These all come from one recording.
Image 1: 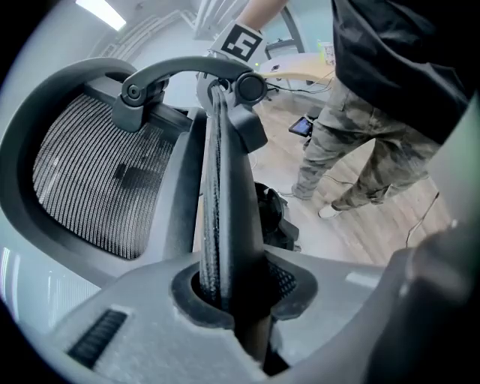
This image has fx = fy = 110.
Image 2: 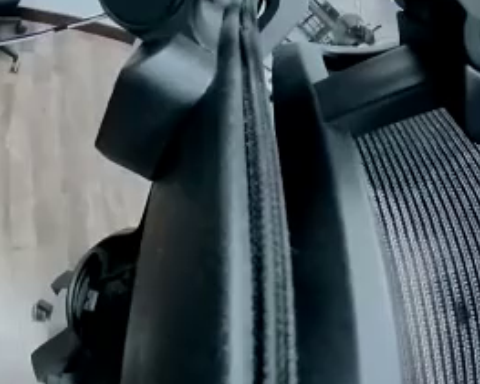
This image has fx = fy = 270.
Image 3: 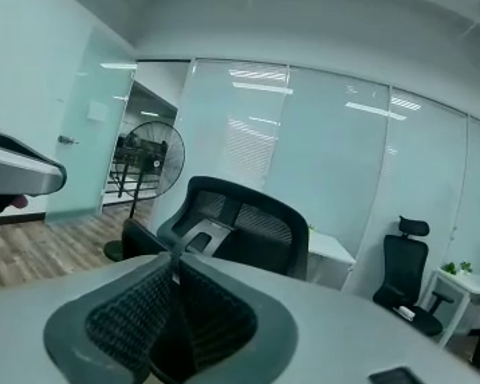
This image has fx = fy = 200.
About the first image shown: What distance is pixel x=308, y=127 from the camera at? 400 millimeters
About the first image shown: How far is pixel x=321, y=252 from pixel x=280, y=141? 1265 millimeters
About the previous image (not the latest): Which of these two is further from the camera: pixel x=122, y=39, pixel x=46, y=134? pixel x=122, y=39
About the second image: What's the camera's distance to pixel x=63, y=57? 1440 millimeters
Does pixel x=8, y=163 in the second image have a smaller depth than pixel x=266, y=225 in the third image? no
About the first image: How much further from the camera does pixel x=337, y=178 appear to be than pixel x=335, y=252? 213 millimeters
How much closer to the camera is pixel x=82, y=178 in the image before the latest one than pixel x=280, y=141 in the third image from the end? 214 millimeters
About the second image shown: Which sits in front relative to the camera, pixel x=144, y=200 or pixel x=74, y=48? pixel x=144, y=200
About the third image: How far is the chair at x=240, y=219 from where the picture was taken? 429 millimeters
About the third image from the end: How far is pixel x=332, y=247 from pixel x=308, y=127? 864 millimeters
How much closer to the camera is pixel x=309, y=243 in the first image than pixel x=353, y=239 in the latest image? 1215 millimeters
